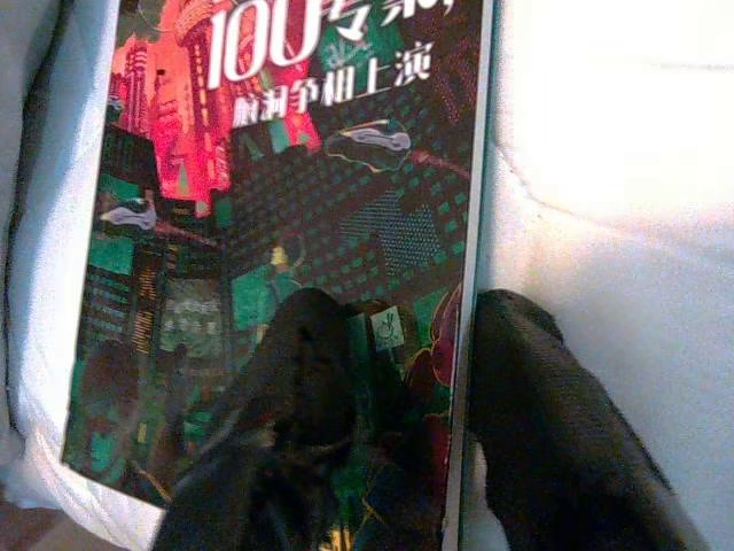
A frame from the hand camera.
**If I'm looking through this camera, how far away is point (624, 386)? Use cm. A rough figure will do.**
It's 8 cm away.

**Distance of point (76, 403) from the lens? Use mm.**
Approximately 162 mm.

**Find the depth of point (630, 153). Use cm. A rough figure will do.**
Estimated at 9 cm.

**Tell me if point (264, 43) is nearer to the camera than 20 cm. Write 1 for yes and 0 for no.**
1

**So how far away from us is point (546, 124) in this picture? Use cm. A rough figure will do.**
10 cm or so.

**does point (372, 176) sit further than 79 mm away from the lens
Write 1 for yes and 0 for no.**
1

